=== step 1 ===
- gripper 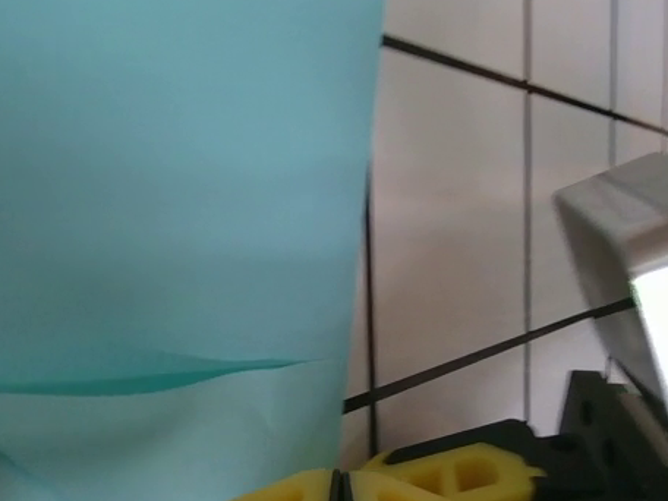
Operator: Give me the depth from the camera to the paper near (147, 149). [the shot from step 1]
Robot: about 4.5 inches
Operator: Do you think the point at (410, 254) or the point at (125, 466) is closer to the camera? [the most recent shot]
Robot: the point at (125, 466)
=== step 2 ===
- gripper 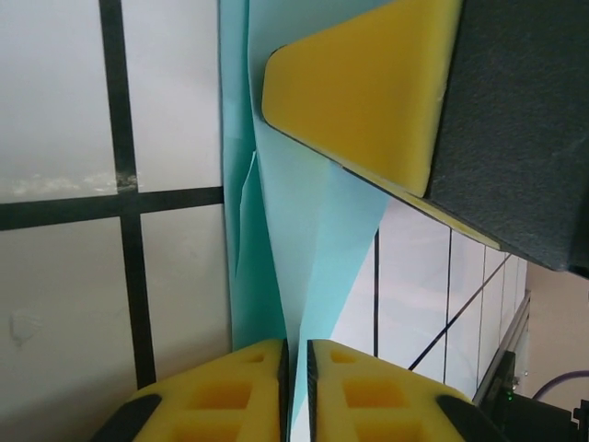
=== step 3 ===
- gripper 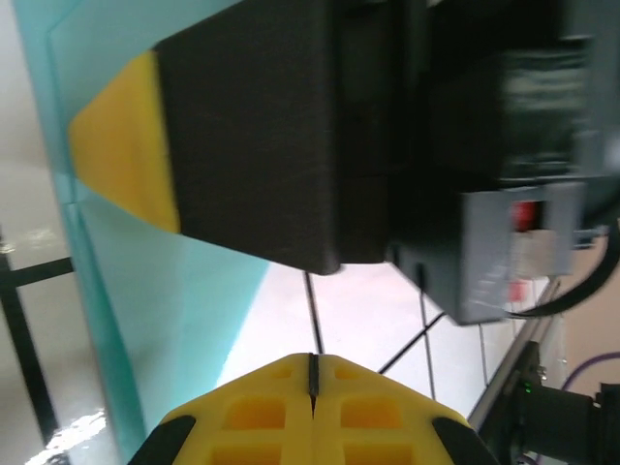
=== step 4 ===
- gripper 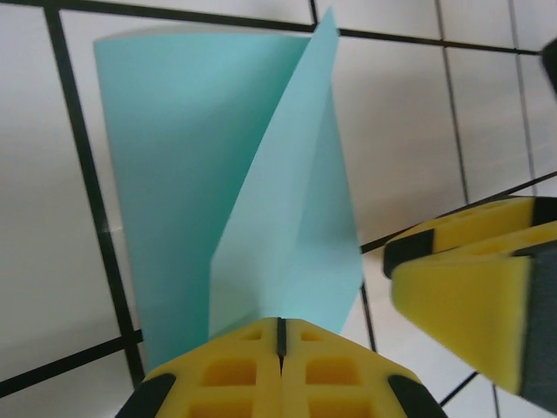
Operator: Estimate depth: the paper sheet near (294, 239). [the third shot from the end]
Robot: about 3.9 inches
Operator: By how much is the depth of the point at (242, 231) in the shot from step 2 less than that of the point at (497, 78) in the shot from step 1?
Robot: 4.9 inches
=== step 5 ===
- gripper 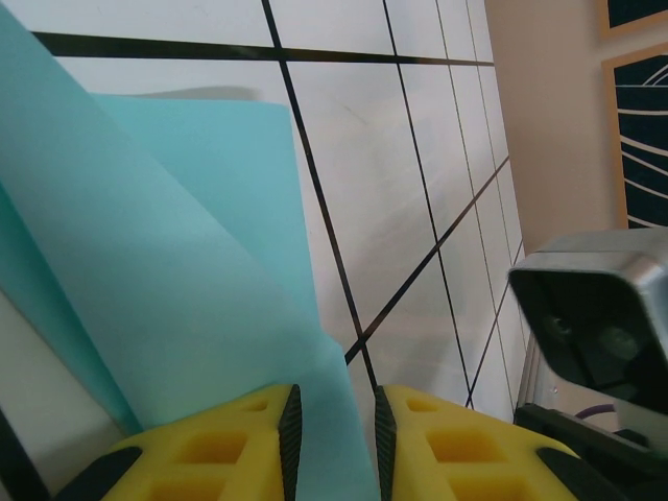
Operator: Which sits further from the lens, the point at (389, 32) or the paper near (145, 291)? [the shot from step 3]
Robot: the paper near (145, 291)
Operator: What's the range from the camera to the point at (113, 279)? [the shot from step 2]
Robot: about 2.6 inches
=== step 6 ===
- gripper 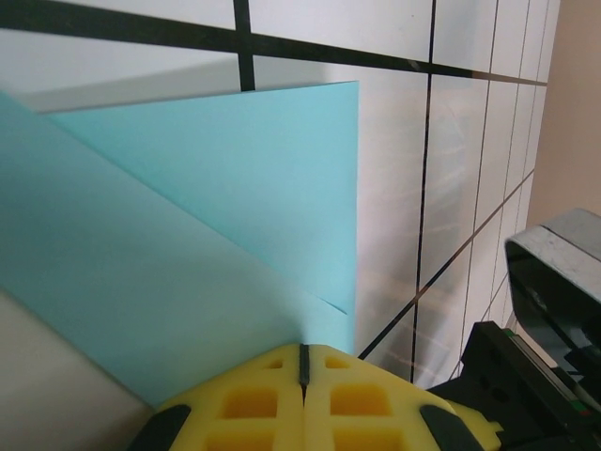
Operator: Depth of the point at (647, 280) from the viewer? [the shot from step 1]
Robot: about 3.5 inches
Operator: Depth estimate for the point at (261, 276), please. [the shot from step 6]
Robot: about 3.3 inches
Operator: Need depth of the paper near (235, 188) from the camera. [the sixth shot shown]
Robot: about 2.9 inches
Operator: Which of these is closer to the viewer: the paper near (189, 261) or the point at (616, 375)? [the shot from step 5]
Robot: the paper near (189, 261)
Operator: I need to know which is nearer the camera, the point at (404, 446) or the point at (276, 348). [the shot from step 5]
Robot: the point at (404, 446)
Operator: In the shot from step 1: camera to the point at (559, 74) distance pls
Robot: about 10.0 inches
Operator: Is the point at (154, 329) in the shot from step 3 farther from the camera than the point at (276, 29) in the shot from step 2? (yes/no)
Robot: yes
